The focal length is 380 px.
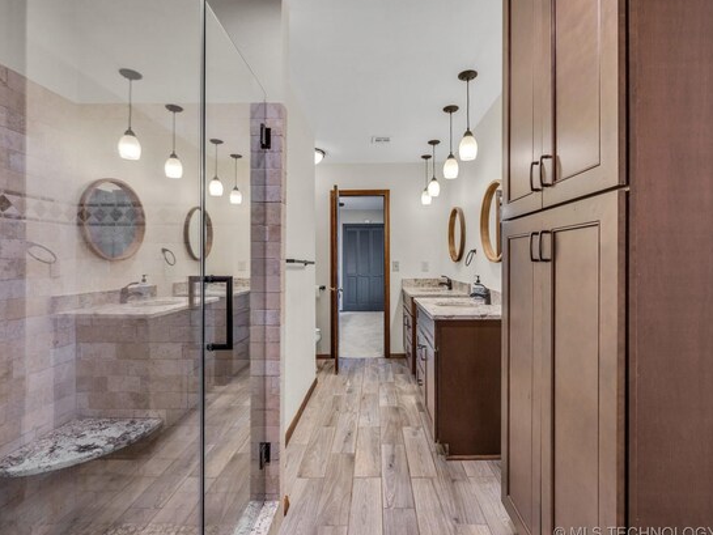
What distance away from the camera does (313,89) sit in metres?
2.84

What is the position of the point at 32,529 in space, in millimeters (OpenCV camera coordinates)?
(-1120, 907, 1354)

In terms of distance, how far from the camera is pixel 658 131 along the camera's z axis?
82cm

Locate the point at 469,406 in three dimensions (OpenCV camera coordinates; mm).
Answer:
(694, 852, 2275)

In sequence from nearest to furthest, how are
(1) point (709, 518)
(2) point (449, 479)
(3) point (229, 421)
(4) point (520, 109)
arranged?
(1) point (709, 518)
(4) point (520, 109)
(3) point (229, 421)
(2) point (449, 479)

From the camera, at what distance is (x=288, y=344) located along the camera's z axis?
102 inches

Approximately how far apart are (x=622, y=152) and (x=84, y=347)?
1.89 metres

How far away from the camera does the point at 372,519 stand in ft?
5.76

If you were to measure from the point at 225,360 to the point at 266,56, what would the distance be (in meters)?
1.41

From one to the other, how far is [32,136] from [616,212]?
1820 millimetres

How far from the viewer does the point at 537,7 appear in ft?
3.95

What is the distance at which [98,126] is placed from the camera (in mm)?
1516

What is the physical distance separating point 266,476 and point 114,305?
100 cm

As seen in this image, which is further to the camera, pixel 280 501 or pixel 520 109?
pixel 280 501

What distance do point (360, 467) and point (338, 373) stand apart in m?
1.91

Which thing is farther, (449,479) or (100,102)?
(449,479)

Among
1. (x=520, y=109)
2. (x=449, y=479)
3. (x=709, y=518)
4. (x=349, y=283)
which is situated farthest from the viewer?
(x=349, y=283)

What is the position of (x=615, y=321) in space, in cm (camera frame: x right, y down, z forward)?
(60, 12, 84)

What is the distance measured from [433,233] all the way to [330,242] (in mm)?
1322

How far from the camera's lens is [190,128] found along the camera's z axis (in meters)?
1.59

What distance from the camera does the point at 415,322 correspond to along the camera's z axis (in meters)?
3.45

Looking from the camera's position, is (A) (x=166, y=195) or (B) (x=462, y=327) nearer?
(A) (x=166, y=195)

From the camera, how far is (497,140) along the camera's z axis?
295 centimetres
